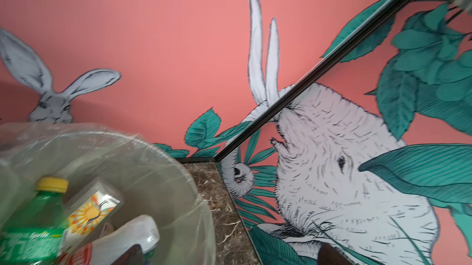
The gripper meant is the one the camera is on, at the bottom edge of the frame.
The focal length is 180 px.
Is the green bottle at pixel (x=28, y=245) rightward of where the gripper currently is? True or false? false
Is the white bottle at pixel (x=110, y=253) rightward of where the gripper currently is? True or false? false
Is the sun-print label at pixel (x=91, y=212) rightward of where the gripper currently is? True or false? false
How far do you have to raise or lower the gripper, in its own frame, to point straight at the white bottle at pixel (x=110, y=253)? down: 15.0 cm
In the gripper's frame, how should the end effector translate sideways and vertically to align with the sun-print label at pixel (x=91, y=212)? left: 21.9 cm / down: 12.2 cm
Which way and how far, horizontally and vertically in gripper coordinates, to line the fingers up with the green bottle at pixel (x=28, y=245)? left: 23.4 cm / down: 9.8 cm
